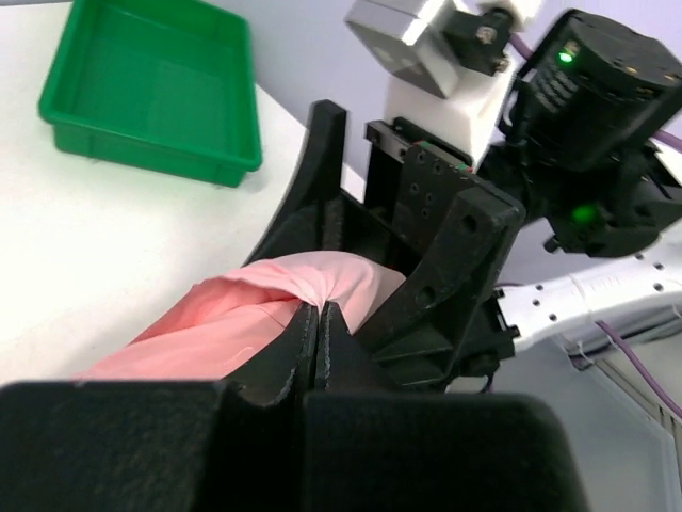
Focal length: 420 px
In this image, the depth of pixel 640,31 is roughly 50 centimetres.
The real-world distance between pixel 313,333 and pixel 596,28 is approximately 19 centimetres.
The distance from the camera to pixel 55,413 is 3 centimetres.
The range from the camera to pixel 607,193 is 24 centimetres.
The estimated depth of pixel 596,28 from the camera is 19 centimetres.
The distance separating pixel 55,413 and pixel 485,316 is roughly 46 centimetres.
